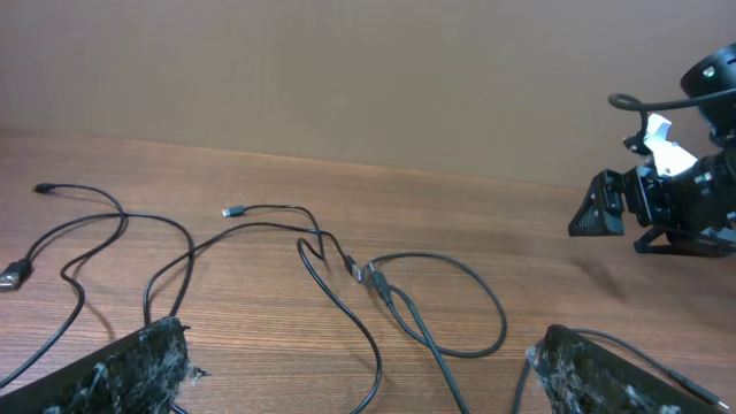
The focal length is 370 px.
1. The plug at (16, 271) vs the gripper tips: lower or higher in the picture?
Higher.
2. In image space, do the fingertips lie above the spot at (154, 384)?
Yes.
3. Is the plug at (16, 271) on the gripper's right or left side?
Left.
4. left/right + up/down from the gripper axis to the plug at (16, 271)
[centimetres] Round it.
29 centimeters to the left and 11 centimeters down.
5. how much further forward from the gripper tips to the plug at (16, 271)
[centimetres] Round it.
Roughly 18 centimeters.
